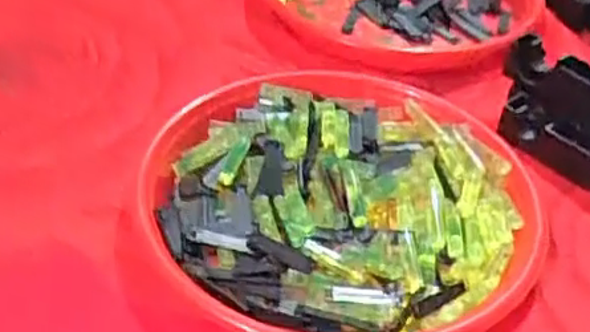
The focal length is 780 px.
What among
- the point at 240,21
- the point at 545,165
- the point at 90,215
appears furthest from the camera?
the point at 240,21

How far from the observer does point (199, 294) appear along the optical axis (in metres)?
0.416

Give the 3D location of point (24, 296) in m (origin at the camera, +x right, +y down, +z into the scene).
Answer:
(-0.159, 0.077, 0.451)

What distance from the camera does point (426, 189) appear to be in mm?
515

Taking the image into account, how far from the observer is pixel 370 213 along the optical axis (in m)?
0.501

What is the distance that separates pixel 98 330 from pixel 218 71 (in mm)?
262

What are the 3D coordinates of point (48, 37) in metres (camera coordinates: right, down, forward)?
(-0.203, -0.105, 0.650)

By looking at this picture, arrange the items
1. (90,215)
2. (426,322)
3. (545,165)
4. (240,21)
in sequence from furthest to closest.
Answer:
(240,21), (545,165), (90,215), (426,322)

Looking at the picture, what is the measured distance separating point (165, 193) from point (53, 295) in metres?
0.093

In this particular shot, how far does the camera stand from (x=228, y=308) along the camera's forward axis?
412mm

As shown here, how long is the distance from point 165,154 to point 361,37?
0.746 feet

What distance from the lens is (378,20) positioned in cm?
71.1

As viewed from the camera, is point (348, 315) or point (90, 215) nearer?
point (348, 315)

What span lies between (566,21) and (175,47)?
347 millimetres

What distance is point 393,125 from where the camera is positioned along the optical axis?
561 mm

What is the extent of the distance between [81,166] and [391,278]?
22.3cm

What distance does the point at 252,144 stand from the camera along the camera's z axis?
1.713ft

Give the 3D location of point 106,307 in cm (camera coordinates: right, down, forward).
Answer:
(-10.8, 8.1, 44.2)

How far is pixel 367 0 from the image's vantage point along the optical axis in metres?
0.723

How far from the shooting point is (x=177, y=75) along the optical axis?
0.624 metres

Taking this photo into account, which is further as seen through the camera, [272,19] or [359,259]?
[272,19]

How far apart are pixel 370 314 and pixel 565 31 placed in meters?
0.390
